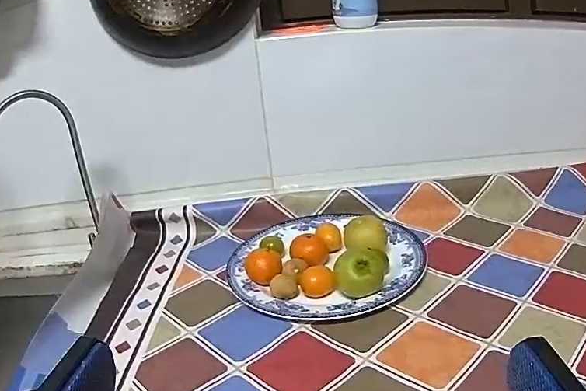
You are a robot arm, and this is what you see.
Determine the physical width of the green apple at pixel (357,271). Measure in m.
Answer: About 0.049 m
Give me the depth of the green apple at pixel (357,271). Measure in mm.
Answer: About 450 mm
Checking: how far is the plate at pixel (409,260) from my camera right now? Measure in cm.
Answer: About 50.8 cm
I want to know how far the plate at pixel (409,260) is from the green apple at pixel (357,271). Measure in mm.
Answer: About 86 mm
